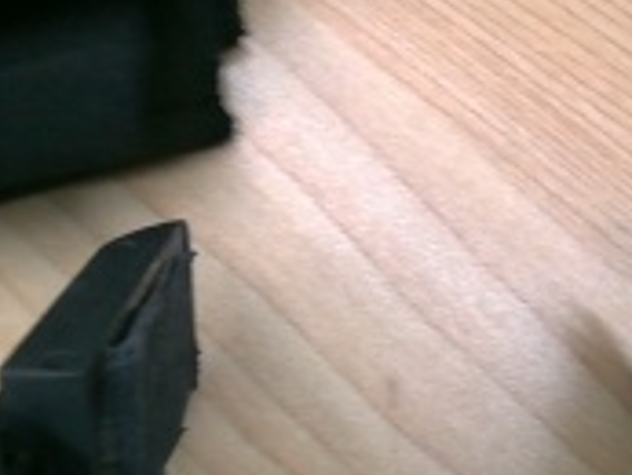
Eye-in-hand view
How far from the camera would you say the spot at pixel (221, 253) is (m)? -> I'd say 0.116 metres.
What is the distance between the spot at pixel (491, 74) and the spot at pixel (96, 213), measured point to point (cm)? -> Just about 6.7 centimetres.
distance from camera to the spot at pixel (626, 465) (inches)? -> 4.1 inches from the camera.
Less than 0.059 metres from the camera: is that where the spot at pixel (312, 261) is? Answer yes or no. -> no
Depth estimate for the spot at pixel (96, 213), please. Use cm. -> Depth: 11.9 centimetres.
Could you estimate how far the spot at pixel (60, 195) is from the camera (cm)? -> That's 12.0 centimetres.
